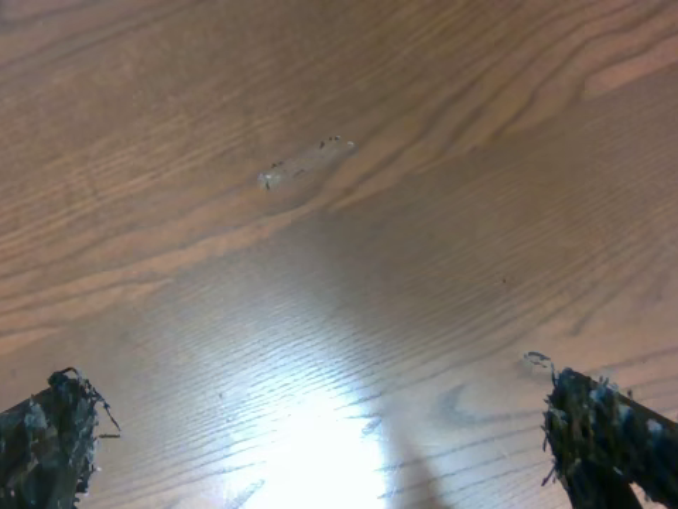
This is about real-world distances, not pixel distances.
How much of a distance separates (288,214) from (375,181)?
75 mm

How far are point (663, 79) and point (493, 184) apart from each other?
0.515 feet

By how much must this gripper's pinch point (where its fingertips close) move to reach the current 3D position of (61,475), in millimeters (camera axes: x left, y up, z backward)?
(46, -7, 13)

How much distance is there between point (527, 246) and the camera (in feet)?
1.28

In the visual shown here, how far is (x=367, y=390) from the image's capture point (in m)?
0.40

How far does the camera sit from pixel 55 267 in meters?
0.37

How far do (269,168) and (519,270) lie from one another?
0.22m

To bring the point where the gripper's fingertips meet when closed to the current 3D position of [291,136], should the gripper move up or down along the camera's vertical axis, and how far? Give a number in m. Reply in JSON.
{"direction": "up", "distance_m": 0.129}

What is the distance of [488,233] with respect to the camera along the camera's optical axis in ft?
1.27

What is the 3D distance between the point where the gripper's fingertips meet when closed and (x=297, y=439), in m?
0.33

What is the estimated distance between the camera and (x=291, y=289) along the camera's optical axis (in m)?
0.38

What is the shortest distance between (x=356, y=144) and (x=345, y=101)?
3.6cm

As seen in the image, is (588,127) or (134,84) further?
(588,127)

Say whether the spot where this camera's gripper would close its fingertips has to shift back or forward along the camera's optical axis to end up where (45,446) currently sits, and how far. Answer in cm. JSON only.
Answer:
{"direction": "back", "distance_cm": 1.8}

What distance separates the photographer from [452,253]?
1.266 ft

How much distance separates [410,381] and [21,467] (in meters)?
0.35

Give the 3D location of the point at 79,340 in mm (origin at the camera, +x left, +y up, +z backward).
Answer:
(220, -73, -374)

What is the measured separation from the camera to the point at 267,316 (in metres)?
0.38

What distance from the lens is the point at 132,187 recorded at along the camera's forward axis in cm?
36.3

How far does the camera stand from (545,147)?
0.38 m

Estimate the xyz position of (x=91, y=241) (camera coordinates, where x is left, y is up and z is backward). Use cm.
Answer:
(20.5, 1.1, -36.6)

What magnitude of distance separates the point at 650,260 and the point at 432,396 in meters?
0.21

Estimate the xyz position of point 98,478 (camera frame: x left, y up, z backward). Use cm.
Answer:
(21.3, -19.8, -39.0)

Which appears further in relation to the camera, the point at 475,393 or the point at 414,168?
the point at 475,393
